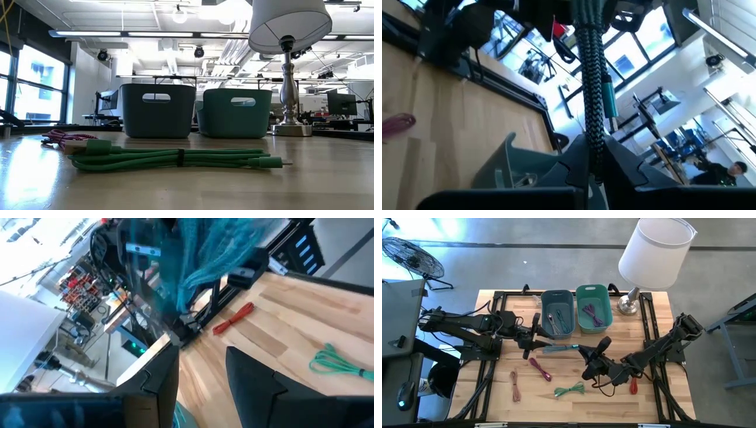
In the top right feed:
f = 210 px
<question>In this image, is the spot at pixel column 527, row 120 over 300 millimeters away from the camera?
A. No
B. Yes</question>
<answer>B</answer>
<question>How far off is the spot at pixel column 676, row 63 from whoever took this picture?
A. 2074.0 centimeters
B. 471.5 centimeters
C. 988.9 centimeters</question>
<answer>B</answer>
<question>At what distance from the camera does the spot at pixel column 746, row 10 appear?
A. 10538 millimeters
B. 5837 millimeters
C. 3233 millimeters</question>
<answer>C</answer>
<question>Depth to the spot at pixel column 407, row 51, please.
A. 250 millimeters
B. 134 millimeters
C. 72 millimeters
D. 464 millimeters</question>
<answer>D</answer>
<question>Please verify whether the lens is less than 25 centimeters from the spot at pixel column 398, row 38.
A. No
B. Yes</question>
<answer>A</answer>
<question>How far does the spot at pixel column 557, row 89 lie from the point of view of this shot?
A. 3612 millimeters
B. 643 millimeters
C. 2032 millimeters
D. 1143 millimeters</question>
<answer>A</answer>
